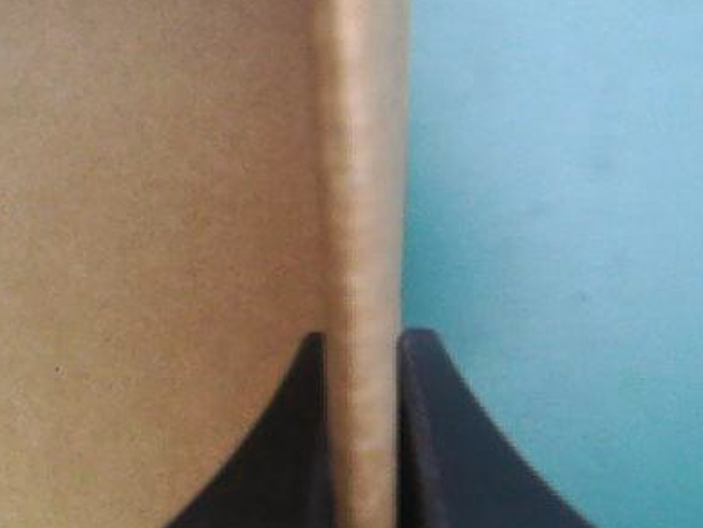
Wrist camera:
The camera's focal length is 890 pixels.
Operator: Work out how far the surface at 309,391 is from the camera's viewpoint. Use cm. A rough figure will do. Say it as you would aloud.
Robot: ten centimetres
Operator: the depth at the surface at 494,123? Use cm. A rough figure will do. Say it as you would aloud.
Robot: twenty-five centimetres
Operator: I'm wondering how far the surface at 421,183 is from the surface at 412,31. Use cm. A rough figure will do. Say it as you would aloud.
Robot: four centimetres
